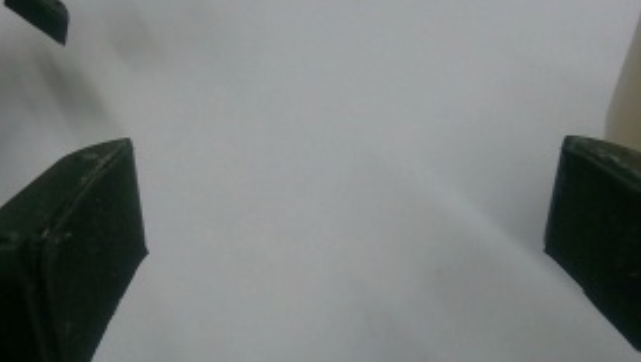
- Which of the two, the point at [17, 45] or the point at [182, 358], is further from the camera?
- the point at [17, 45]
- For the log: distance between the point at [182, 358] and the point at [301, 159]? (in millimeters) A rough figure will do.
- 104 mm
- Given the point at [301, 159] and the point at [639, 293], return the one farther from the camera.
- the point at [301, 159]
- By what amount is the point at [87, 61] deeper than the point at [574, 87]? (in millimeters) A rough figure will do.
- 106 mm
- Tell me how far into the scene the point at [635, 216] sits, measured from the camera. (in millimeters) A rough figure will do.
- 80 mm
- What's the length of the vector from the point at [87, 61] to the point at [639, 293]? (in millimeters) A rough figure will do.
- 350 mm
